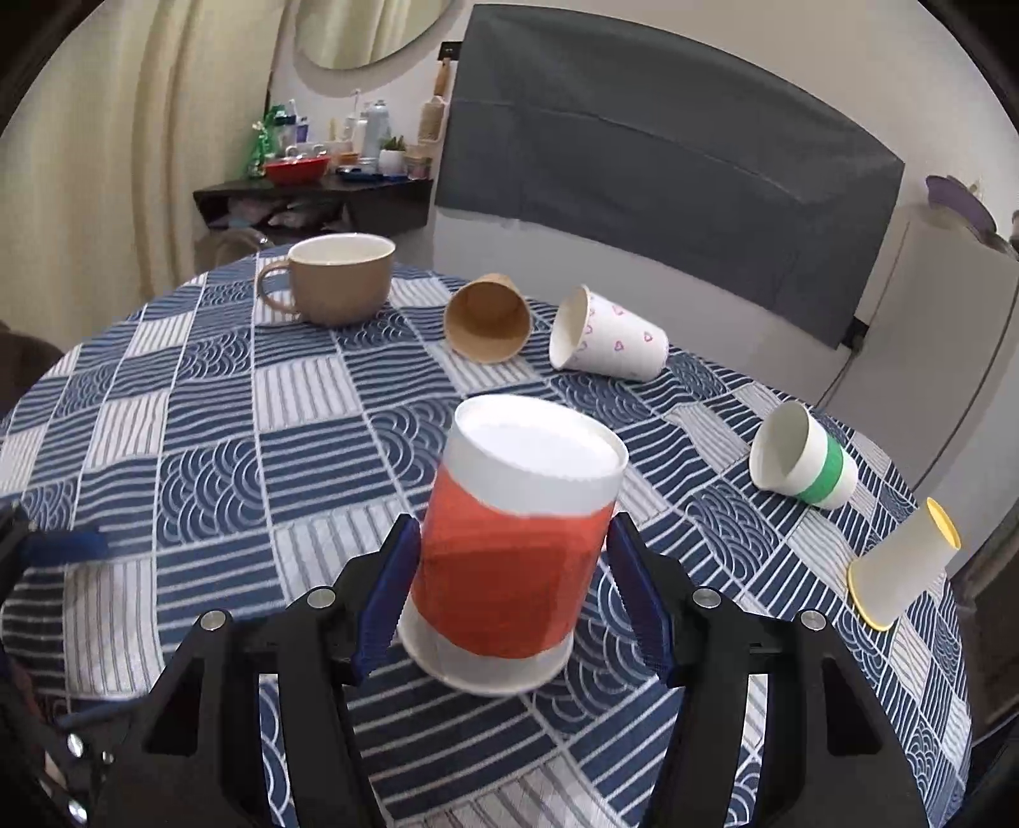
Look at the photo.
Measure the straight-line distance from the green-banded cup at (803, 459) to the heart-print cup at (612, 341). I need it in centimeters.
approximately 17.6 centimeters
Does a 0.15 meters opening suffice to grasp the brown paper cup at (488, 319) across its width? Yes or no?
yes
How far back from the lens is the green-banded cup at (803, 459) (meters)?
approximately 0.221 meters
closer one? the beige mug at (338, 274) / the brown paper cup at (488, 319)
the beige mug
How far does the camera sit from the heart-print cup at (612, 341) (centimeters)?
approximately 30.0 centimeters
